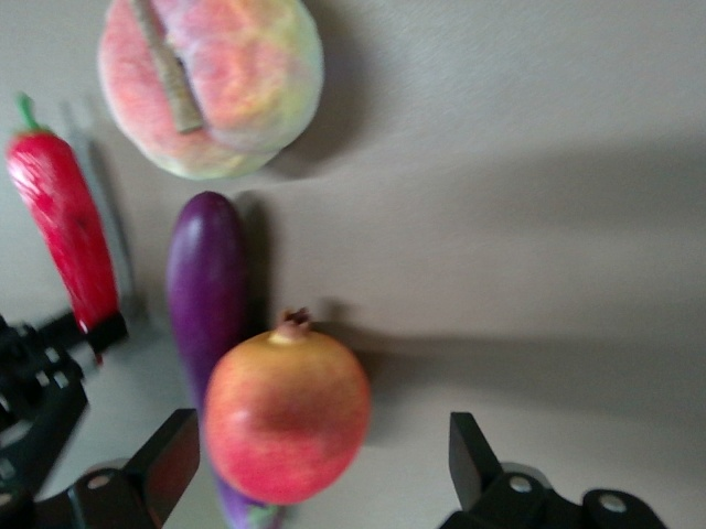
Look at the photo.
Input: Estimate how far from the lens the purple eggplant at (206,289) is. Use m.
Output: It's 0.20 m away.
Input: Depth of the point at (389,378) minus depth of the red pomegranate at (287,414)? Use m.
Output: Looks like 0.05 m.
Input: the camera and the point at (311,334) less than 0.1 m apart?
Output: no
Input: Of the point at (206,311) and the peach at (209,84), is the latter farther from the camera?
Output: no
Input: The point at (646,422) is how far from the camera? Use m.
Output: About 0.18 m.
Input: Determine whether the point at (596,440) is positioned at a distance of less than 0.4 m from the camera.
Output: yes
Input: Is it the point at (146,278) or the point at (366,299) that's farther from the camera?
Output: The point at (146,278) is the more distant one.
